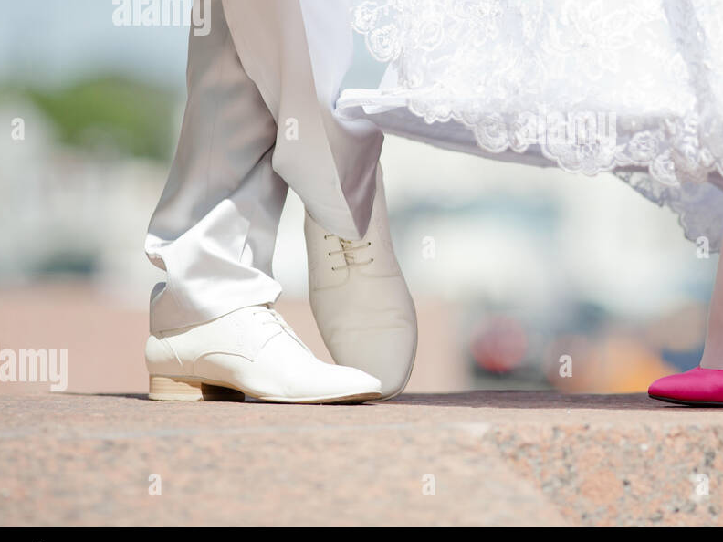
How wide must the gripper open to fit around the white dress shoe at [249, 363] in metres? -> 0.10 m.
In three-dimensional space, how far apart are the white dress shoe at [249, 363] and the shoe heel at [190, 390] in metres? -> 0.11 m.
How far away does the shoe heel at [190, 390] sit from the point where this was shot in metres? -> 1.89 m.
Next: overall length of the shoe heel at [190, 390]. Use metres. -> 0.11 m.
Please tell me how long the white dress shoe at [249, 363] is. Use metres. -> 0.26 m.
